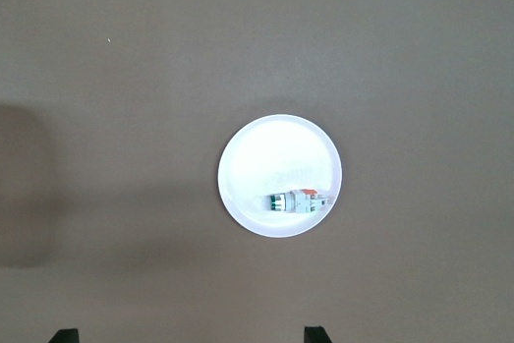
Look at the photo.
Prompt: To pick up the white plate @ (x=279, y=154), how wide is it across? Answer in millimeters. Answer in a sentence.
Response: The white plate @ (x=279, y=154) is approximately 187 mm in width.

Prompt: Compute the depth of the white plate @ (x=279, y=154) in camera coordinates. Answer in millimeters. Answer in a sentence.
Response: From where the picture was taken, the white plate @ (x=279, y=154) is about 576 mm away.

